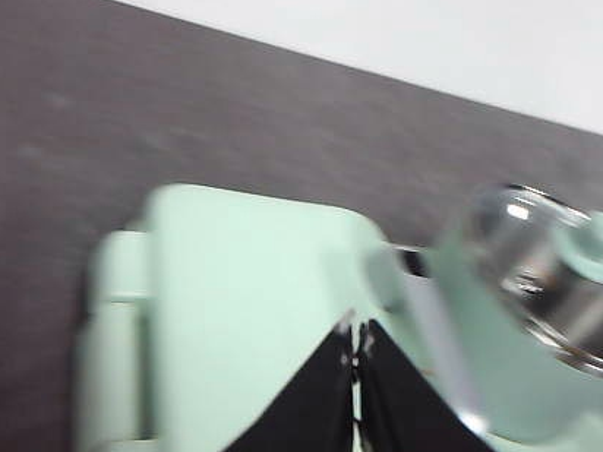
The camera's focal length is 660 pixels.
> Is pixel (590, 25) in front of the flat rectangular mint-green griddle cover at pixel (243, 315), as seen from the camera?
nope
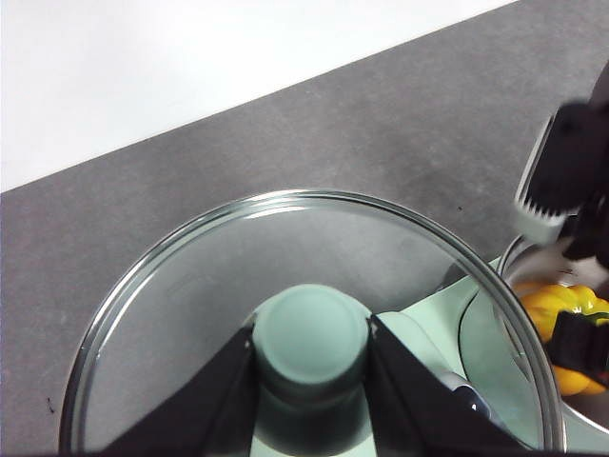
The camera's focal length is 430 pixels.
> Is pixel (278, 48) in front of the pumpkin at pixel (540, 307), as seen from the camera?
nope
